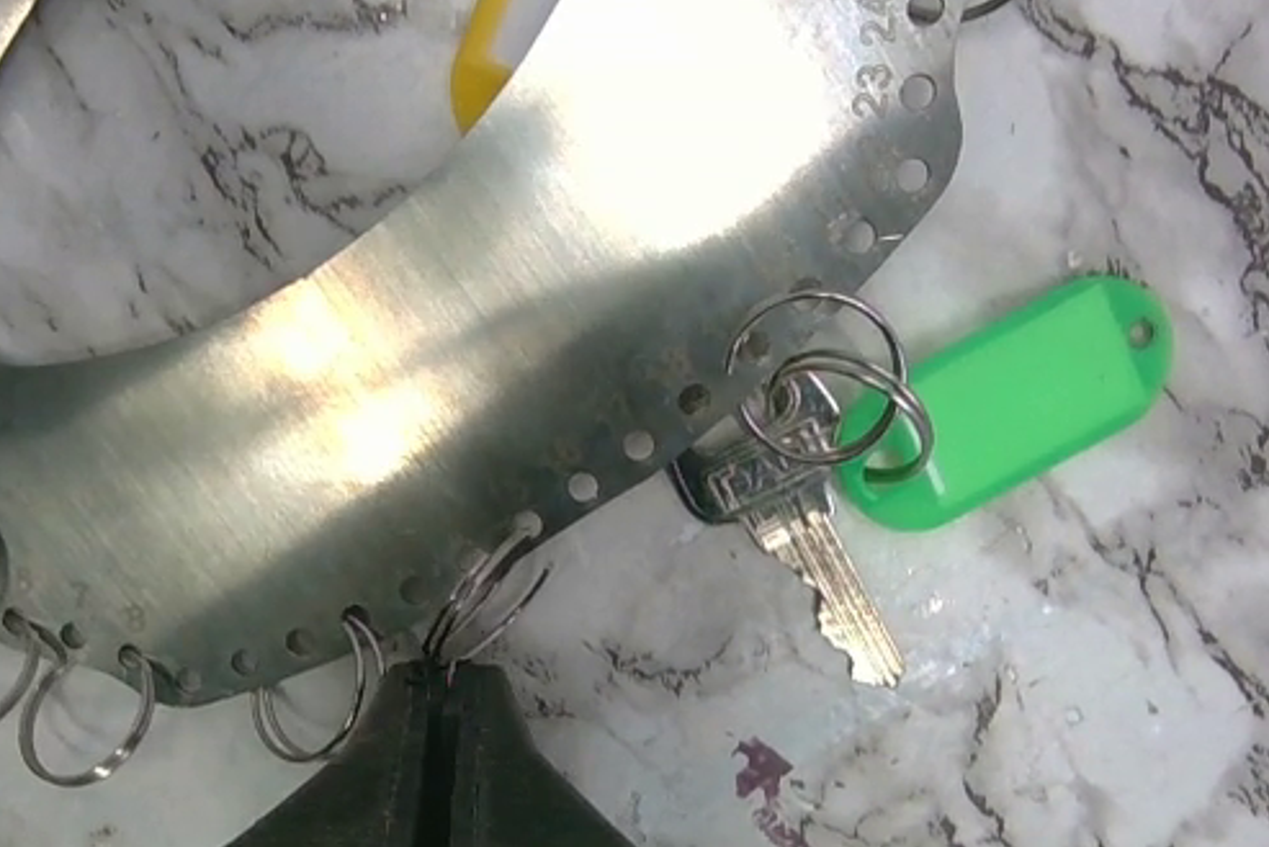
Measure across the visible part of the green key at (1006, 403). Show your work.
Actual size ~ 2.1 cm
Edges: (971, 339), (1043, 472)
Size in pixels = sqrt((1043 - 971)**2 + (472 - 339)**2) = 151 px
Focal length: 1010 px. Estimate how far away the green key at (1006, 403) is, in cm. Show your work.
Distance = focal length * actual size / size in pixels = 1010 * 2.1 / 151 = 14.0 cm
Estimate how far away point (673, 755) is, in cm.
15.6
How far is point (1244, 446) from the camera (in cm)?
14.1
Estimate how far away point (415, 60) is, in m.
0.14
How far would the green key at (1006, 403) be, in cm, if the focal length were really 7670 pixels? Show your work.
Distance = focal length * actual size / size in pixels = 7670 * 2.1 / 151 = 106.7 cm
